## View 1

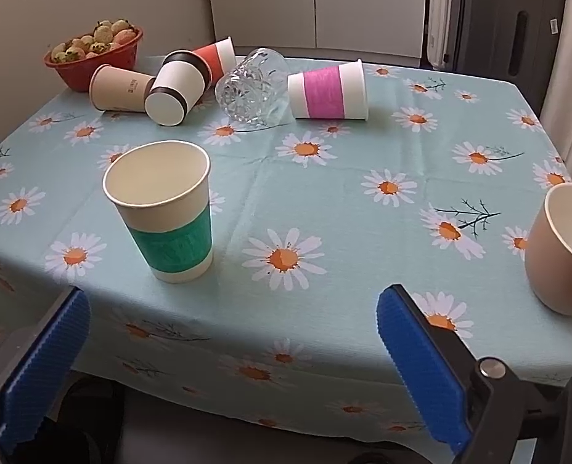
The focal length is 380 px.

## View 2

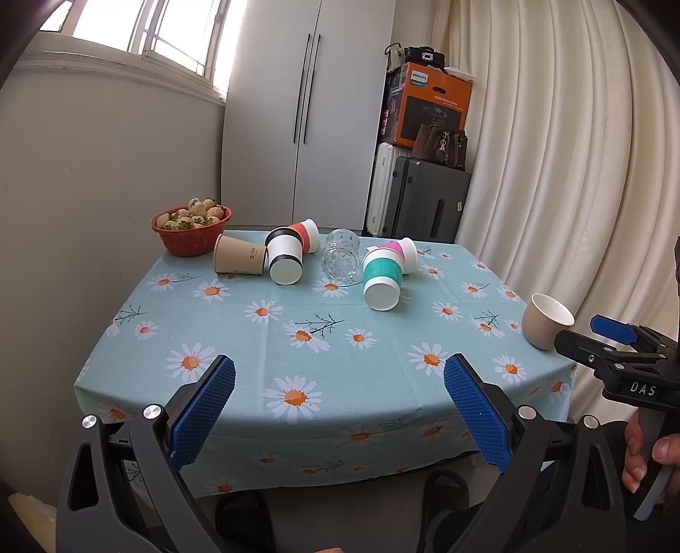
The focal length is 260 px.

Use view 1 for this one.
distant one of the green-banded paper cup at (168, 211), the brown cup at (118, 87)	brown cup
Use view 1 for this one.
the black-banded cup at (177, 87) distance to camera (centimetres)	43
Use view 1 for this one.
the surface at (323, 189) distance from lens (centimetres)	36
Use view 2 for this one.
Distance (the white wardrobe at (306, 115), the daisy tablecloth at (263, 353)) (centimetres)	158
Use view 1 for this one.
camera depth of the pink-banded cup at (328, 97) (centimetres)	41
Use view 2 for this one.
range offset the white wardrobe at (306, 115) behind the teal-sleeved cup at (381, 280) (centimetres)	100
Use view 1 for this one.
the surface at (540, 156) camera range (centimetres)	39
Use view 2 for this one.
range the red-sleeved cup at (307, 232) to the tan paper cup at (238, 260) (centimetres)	15
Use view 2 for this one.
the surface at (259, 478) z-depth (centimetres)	30
